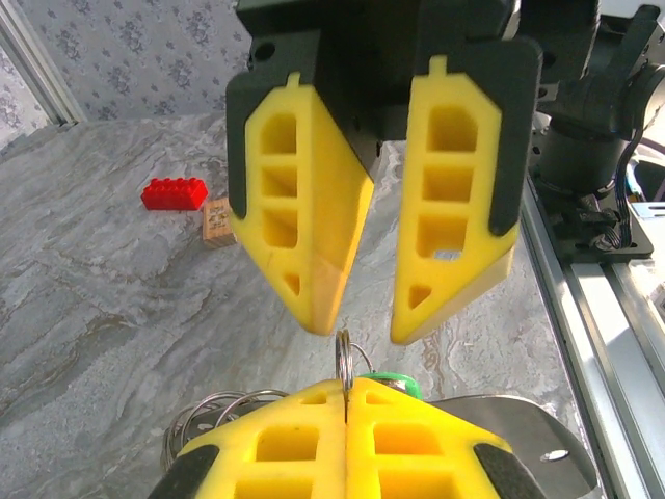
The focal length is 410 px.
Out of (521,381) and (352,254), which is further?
(521,381)

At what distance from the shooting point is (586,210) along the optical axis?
0.348 metres

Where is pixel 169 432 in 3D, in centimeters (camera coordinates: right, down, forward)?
(-11.0, 12.0, 26.5)

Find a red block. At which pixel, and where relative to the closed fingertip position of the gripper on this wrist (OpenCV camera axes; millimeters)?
(175, 194), offset (-177, -95, 346)

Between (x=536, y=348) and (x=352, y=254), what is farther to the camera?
(x=536, y=348)

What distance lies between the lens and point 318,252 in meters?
0.106

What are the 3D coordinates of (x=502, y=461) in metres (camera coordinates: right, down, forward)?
(0.024, 0.031, 0.059)

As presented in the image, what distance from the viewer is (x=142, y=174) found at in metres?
0.516

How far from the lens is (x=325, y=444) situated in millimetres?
64

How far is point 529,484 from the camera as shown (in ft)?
0.178

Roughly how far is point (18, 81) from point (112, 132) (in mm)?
220

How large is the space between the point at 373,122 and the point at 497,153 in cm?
6.9

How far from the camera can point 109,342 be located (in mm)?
327

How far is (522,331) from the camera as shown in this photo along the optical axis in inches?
11.32

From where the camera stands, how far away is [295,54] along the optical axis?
10.5cm

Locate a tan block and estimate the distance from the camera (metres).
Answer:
(217, 220), 0.403 metres

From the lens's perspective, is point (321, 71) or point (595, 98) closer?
point (321, 71)

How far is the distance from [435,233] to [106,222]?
1.483ft

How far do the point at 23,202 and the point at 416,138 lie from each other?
1.923ft
